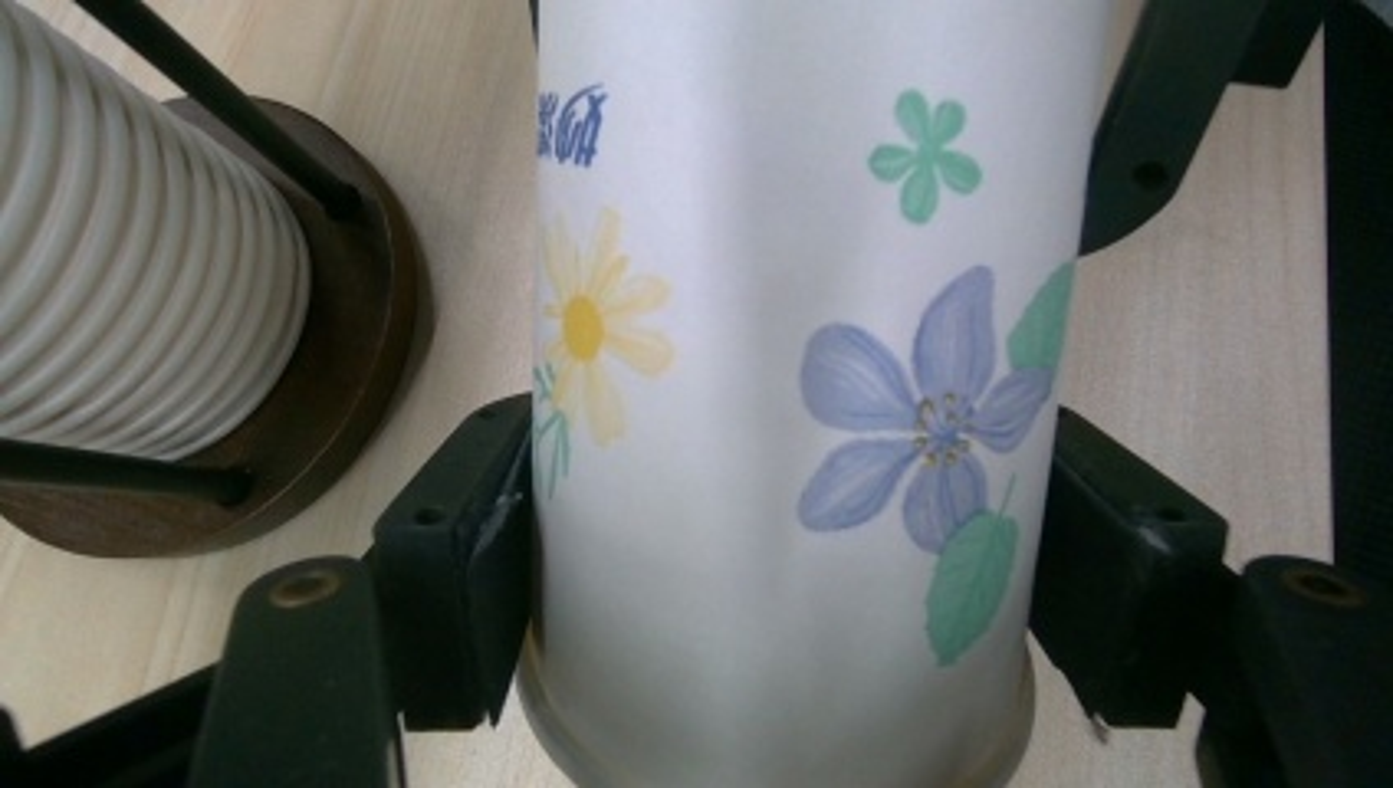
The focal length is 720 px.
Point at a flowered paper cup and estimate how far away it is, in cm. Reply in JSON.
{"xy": [816, 155], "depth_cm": 4.7}
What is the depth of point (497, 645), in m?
0.071
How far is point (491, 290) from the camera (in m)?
0.163
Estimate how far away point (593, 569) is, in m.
0.060
